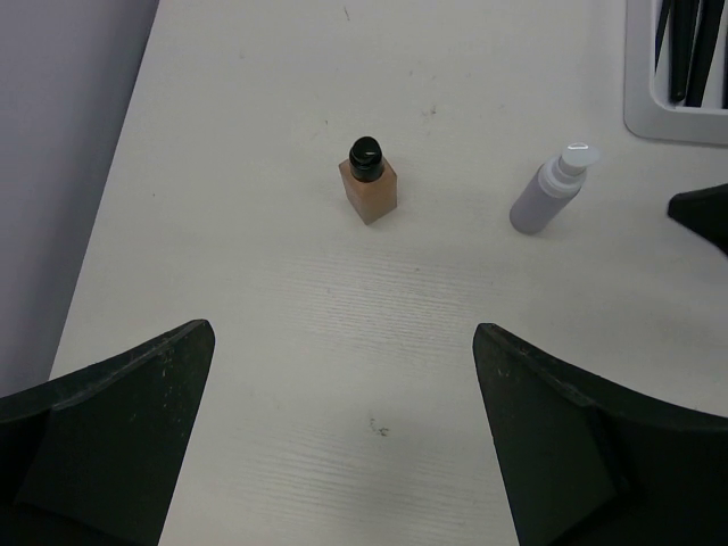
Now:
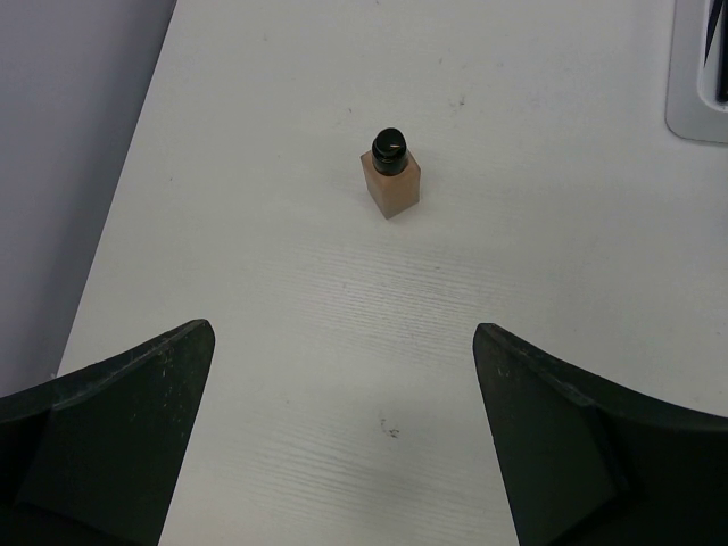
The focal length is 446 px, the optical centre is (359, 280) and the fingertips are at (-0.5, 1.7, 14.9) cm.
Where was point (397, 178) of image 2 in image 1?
[375, 185]
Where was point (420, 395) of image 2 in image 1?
[407, 393]
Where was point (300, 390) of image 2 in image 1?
[290, 395]
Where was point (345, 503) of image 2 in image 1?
[337, 503]
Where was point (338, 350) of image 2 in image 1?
[325, 354]
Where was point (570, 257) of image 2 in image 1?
[543, 254]
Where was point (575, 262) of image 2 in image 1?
[548, 258]
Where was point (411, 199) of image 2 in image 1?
[389, 204]
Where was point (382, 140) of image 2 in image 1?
[358, 148]
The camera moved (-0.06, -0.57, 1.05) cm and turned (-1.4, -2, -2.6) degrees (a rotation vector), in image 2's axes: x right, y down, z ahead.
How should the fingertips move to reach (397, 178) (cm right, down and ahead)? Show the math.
In image 1: (375, 185)
Lens distortion: small
Corrected for the turn = (375, 185) rotated by (1.4, 2, 2.6) degrees = (395, 175)
Disparity in y = 175 - 178 = -3 px, too small to triangulate
Depth ≈ 29.5 cm
Right of the camera = (x - centre x) · depth / focal length = (397 - 359) · 29.5 / 446 = 2.5 cm
Down from the camera = (y - centre y) · depth / focal length = (178 - 280) · 29.5 / 446 = -6.7 cm
Offset = (right, down, depth) - fingertips = (2.5, -6.7, 29.5) - (-0.5, 1.7, 14.9) = (3.0, -8.4, 14.6) cm
Is that point where the fingertips would close? no
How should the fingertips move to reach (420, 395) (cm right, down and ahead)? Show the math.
In image 1: (407, 393)
Lens distortion: small
Corrected for the turn = (407, 393) rotated by (1.4, 2, 2.6) degrees = (418, 384)
Disparity in y = 384 - 395 = -11 px
Pixels from centre = 384 - 280 = 104 px
Depth = (focal length · move down - pixels from centre · move ahead) / disparity = (446 · (-0.57) - 104 · 1.05) / (-11) = (-254.22 - 109.2) / (-11) = -363.42 / (-11) = 33.0 cm
Right of the camera = (x - centre x) · depth / focal length = (420 - 359) · 33.0 / 446 = 4.5 cm
Down from the camera = (y - centre y) · depth / focal length = (395 - 280) · 33.0 / 446 = 8.5 cm
Offset = (right, down, depth) - fingertips = (4.5, 8.5, 33.0) - (-0.5, 1.7, 14.9) = (5.0, 6.8, 18.1) cm
Is that point where the fingertips would close? no
